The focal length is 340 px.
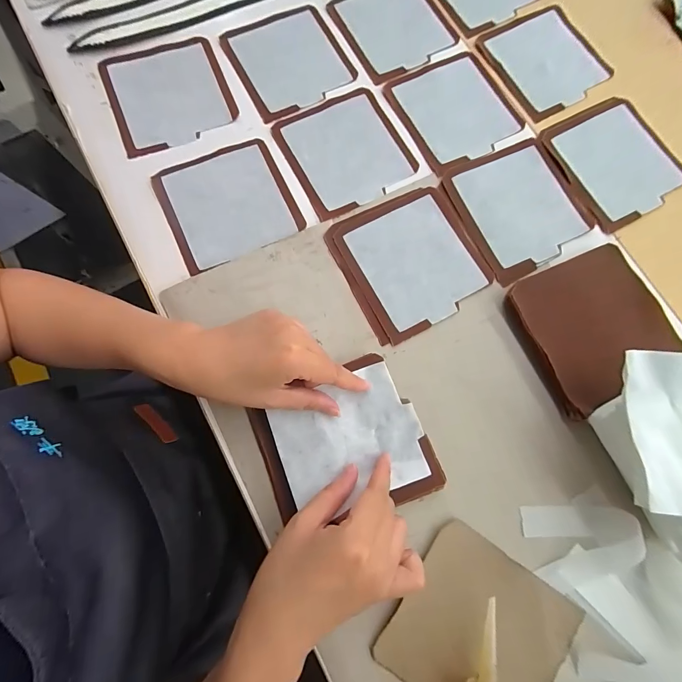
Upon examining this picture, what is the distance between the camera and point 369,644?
0.275 metres

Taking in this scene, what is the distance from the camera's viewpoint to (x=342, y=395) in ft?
1.010

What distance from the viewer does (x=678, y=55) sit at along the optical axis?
403 mm

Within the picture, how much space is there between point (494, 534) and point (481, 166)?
1.204 ft

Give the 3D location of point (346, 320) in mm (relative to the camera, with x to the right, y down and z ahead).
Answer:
(6, -20, 340)

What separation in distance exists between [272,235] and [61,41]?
0.329 m

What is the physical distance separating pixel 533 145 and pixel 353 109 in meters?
0.204

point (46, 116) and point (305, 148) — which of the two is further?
point (46, 116)

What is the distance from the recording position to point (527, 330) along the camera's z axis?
0.329 meters

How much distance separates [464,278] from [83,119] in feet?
1.435

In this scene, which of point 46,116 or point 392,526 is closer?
point 392,526

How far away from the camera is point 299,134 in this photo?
382 mm

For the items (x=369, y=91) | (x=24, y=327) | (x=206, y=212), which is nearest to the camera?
(x=24, y=327)

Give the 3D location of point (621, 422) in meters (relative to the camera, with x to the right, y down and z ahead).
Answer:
(0.228, 0.067, 0.280)

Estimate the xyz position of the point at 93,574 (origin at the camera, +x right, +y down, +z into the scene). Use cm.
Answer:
(-16.4, 15.4, 22.7)

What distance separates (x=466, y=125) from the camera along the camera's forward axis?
37.8 centimetres

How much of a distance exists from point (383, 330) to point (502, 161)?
235 millimetres

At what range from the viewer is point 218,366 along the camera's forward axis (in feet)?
0.822

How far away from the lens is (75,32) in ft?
1.264

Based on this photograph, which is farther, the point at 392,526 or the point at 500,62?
the point at 500,62

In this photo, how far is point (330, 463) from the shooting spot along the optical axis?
0.955 feet

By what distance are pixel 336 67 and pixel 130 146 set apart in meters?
0.241

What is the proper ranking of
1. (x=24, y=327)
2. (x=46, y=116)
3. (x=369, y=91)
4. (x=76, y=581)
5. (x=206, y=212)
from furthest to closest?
1. (x=46, y=116)
2. (x=369, y=91)
3. (x=206, y=212)
4. (x=24, y=327)
5. (x=76, y=581)
